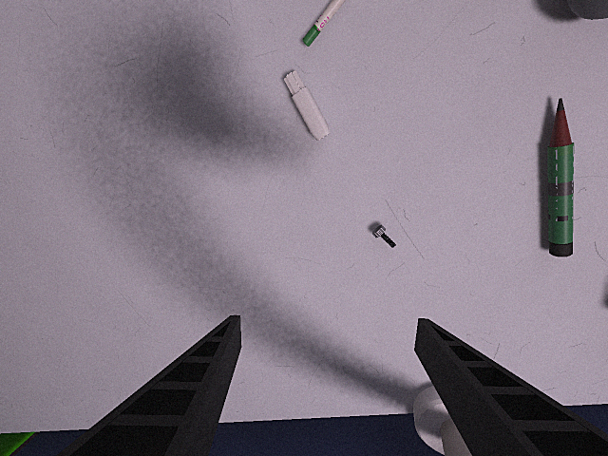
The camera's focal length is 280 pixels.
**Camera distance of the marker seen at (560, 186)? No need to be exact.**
197 millimetres

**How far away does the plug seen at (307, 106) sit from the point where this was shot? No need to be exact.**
223 millimetres

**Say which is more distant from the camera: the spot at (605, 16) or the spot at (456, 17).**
the spot at (456, 17)

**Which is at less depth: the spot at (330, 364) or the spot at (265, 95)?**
the spot at (265, 95)

